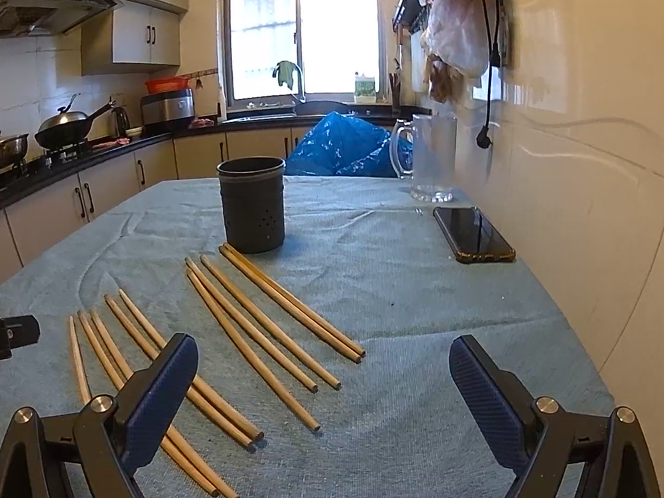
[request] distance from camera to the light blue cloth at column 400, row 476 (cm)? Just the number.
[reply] 13.4
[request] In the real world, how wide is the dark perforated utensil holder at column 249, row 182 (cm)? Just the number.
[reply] 7.0
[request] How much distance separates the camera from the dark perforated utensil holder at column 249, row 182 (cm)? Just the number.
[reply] 33.2
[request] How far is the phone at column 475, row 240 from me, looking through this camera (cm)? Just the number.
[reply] 36.9
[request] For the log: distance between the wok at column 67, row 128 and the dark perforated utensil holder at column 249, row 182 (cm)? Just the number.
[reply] 134.7
